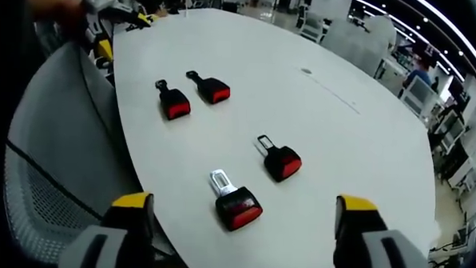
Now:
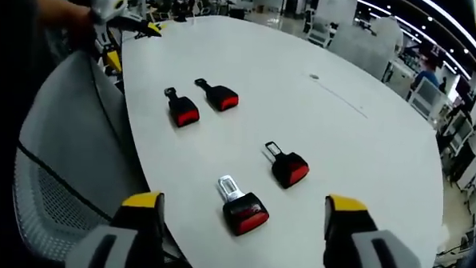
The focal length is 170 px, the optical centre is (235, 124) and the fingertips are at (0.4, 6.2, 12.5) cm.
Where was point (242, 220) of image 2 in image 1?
[235, 215]
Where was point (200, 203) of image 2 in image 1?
[191, 198]
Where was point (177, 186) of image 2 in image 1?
[168, 180]
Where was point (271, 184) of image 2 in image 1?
[263, 178]
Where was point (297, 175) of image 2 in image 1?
[290, 169]
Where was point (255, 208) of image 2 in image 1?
[248, 203]
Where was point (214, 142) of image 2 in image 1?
[205, 135]
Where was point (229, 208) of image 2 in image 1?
[222, 203]
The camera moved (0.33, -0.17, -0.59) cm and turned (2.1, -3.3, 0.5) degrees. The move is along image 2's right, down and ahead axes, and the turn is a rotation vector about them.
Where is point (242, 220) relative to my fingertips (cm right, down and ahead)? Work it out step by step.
Match in image 1: (235, 215)
Lens distortion: too large to triangulate
Estimated depth ≈ 18.7 cm
Right of the camera ≈ 0.8 cm
Down from the camera ≈ 11.9 cm
From the fingertips = (right, down, depth) - fingertips = (0.8, 11.9, 18.7) - (0.4, 6.2, 12.5) = (0.4, 5.7, 6.2) cm
Between the fingers? no
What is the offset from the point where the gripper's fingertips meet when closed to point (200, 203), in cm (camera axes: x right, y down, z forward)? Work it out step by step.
Match in image 1: (191, 198)
Lens distortion: small
Without the rotation = (191, 198) rotated by (-2.1, 3.3, -0.5) degrees = (201, 205)
Shift in y = 205 - 203 = 2 px, too small to triangulate
Estimated depth ≈ 22.2 cm
Right of the camera ≈ -5.1 cm
Down from the camera ≈ 11.4 cm
From the fingertips = (right, down, depth) - fingertips = (-5.1, 11.4, 22.2) - (0.4, 6.2, 12.5) = (-5.5, 5.2, 9.7) cm
Between the fingers? no
